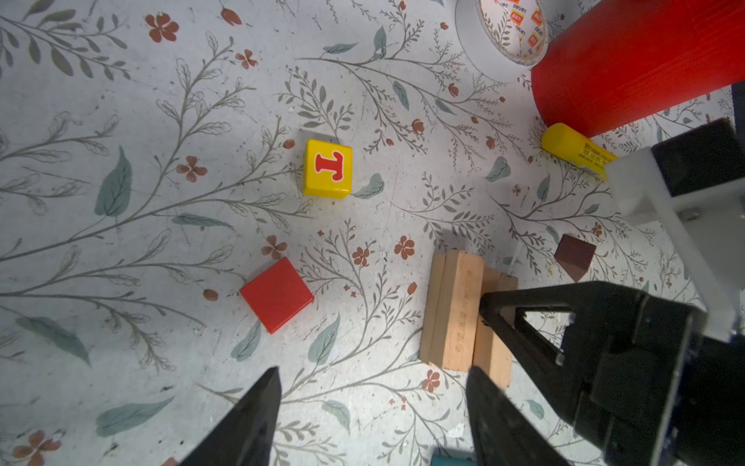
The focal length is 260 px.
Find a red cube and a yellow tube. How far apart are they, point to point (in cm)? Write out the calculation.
Red cube: at (278, 293), depth: about 15.0 cm
Yellow tube: at (572, 150), depth: about 25.5 cm
Gap across the image: about 27.2 cm
Depth gap = 25.5 - 15.0 = 10.5 cm
Distance = sqrt(gap across the image^2 + depth gap^2) = sqrt(27.2^2 + 10.5^2) = 29.2 cm
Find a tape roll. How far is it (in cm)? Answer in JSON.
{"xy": [507, 32], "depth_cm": 26.7}
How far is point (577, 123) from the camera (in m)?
0.260
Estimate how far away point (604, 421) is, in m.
0.115
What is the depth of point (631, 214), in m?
0.135
